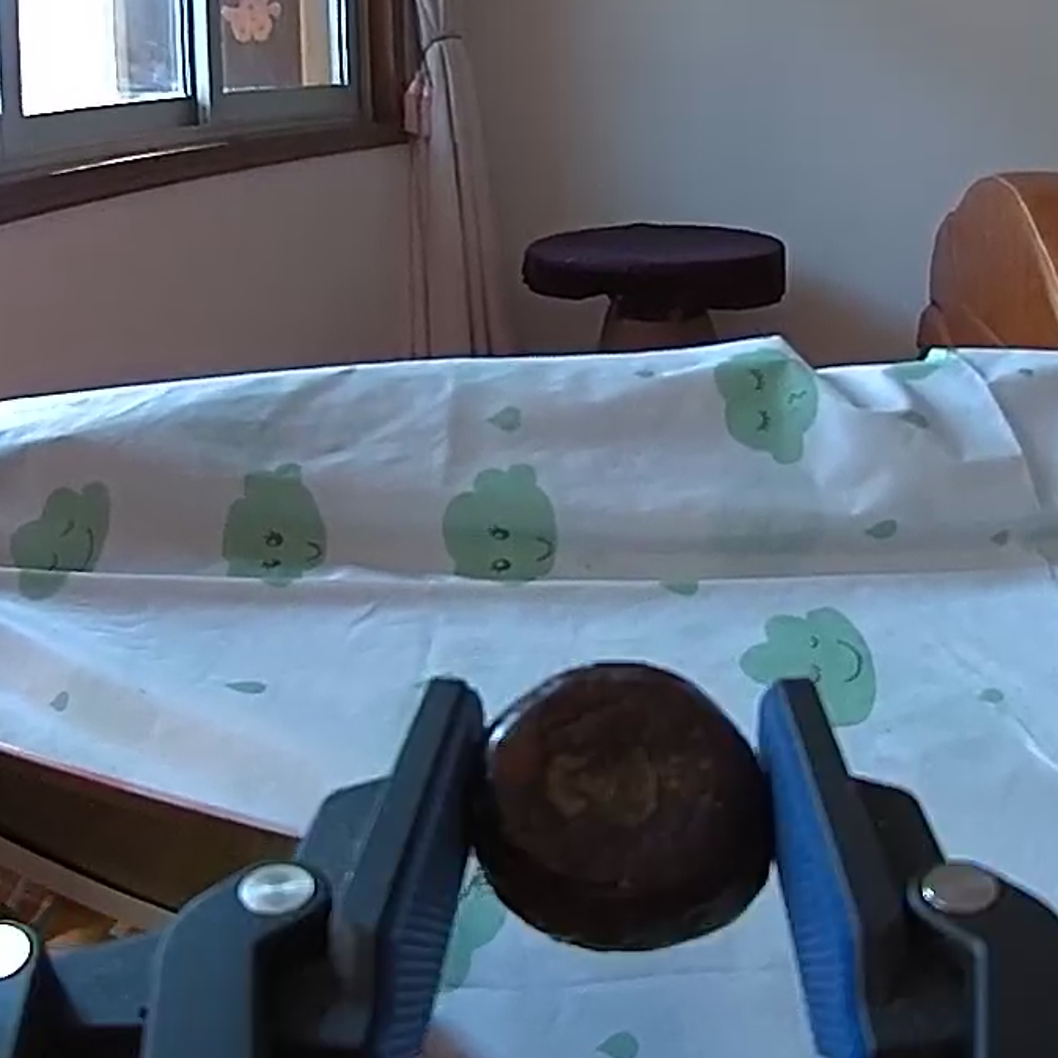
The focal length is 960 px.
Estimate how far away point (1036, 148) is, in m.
2.199
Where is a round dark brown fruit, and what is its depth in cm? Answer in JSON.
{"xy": [624, 829], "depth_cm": 10.2}
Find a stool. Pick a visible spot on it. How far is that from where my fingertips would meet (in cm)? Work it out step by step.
Where the fingertips would meet: pixel (617, 714), depth ~ 13.1 cm
Stool: pixel (656, 279), depth ~ 202.5 cm
Ahead = object depth - fingertip depth = 202.5 - 13.1 = 189.4 cm
Right of the fingertips ~ 8.0 cm
Down from the fingertips ~ -43.0 cm
Straight-line distance = sqrt(ahead**2 + right**2 + down**2) = sqrt(189.4**2 + 8.0**2 + (-43.0)**2) = 194.4 cm
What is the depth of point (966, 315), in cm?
176.6
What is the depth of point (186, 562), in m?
0.361
